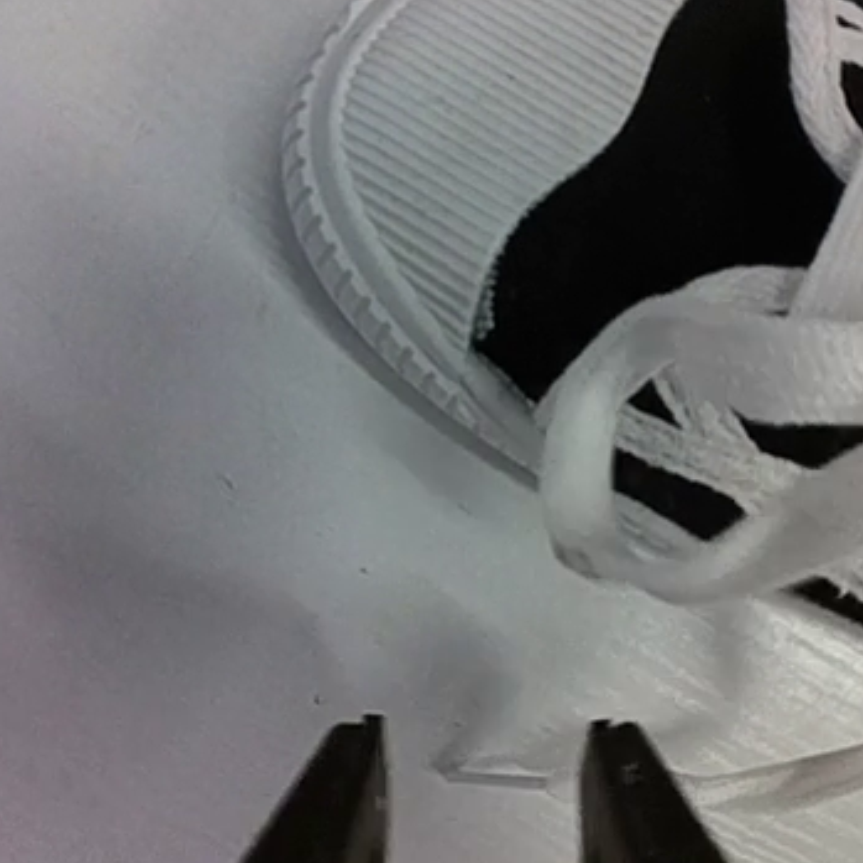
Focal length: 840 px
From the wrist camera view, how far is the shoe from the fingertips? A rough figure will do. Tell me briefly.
From the end effector fingertips to the shoe it is 6 cm.
